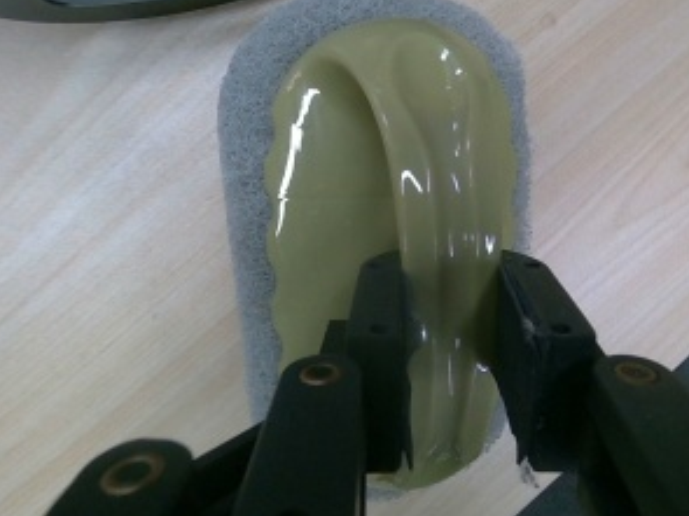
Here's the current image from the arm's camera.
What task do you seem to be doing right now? I seem to be gripping a scrubbing brush by its handle.
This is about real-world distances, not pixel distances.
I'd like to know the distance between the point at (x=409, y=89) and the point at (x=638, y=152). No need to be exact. Measured point to point, the point at (x=409, y=89) and the point at (x=638, y=152) are 13 centimetres apart.
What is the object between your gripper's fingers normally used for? Scrubbing surfaces clean
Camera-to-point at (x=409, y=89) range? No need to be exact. The z-distance from the camera to the point at (x=409, y=89) is 10 centimetres.
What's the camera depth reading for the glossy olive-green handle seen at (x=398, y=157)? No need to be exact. Relative to the camera, the glossy olive-green handle seen at (x=398, y=157) sits at a depth of 10 centimetres.
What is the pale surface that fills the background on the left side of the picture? A light wood-grain tabletop
